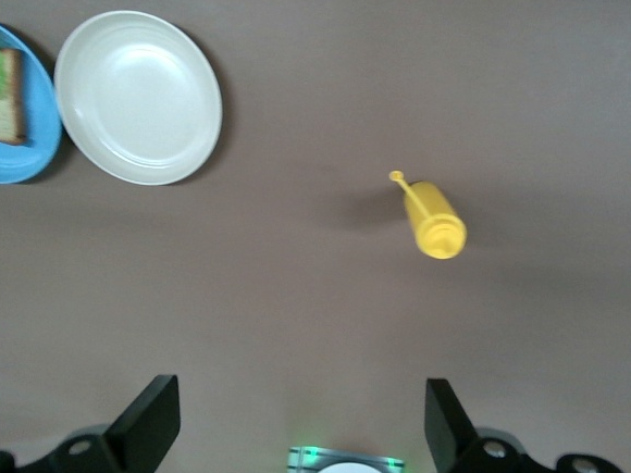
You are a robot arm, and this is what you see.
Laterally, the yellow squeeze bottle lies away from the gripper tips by 11.5 cm to the right.
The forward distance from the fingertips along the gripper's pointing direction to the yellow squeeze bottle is 25.1 cm.
